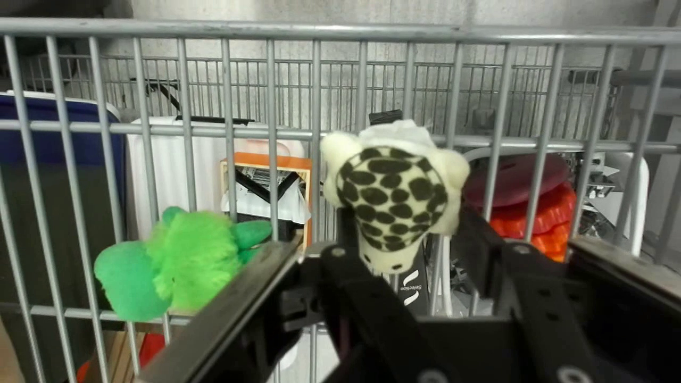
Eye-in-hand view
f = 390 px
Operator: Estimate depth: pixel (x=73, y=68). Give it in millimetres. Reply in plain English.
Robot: 929 millimeters.
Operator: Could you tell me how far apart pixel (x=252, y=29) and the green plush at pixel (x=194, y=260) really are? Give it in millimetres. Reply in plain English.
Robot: About 103 millimeters, straight-line.
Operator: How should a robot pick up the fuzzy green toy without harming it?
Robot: Grip it gently around its soft body and lift it slowly, so it doesn't snag on the wire bars.
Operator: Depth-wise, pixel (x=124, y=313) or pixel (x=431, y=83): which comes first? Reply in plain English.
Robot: Looks like pixel (x=124, y=313).
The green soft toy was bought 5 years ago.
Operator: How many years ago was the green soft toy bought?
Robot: It was bought 5 years ago.
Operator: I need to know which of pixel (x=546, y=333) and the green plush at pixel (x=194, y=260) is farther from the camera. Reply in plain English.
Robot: Looks like the green plush at pixel (x=194, y=260).
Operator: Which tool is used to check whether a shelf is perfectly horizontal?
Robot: A spirit level
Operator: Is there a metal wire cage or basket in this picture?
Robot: Yes, metal wire bars run across the view.
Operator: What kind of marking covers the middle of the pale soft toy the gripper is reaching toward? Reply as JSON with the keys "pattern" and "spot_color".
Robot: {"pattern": "spots", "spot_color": "dark"}
